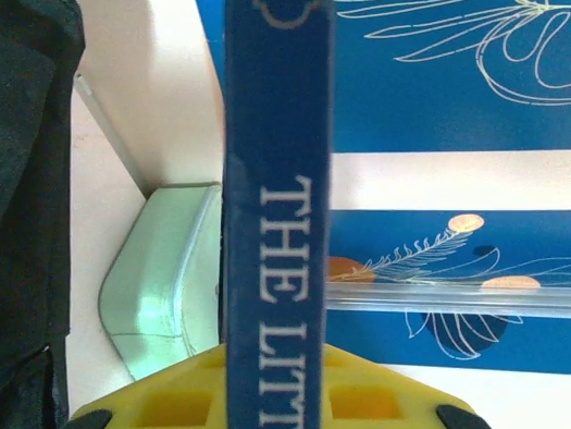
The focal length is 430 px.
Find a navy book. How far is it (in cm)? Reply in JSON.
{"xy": [280, 2], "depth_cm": 4.1}
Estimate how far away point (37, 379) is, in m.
0.252
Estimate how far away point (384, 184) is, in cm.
56.2
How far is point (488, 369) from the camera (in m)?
0.738
